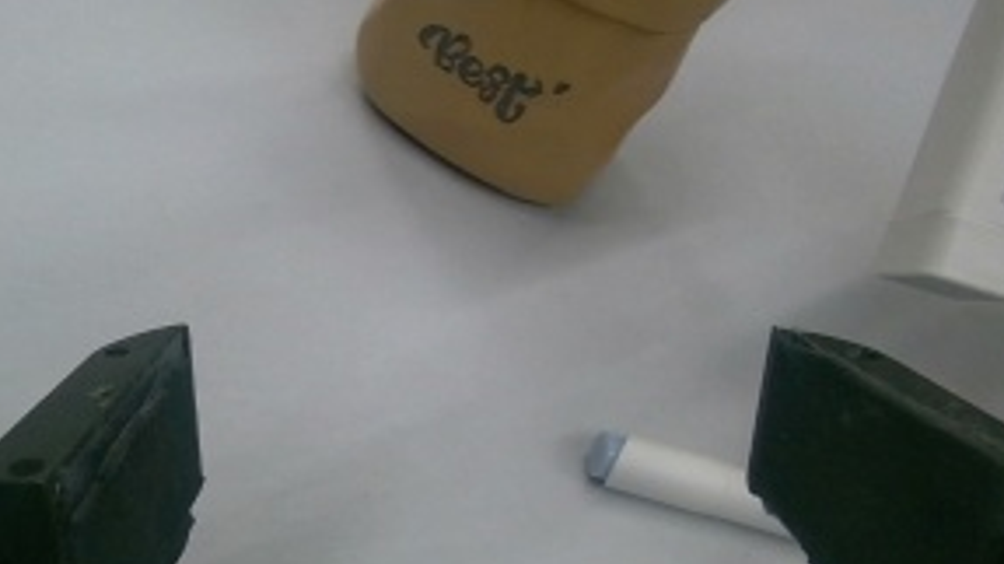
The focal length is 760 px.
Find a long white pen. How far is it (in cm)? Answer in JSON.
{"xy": [638, 467], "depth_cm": 16.5}
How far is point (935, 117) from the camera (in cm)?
14.5
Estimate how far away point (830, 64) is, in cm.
32.9
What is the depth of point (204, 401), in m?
0.15
